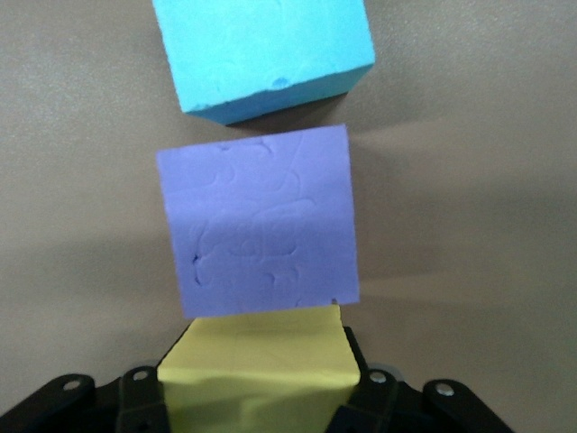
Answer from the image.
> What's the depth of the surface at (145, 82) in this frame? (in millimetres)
Roughly 159 millimetres.
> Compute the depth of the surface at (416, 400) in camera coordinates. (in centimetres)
It's roughly 10.9 centimetres from the lens.
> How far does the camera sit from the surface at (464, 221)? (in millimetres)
It's about 169 millimetres away.
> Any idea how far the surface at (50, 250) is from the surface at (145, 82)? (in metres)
It comes to 0.097 metres.
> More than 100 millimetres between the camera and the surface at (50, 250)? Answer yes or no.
yes
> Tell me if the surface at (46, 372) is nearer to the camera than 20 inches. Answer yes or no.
yes
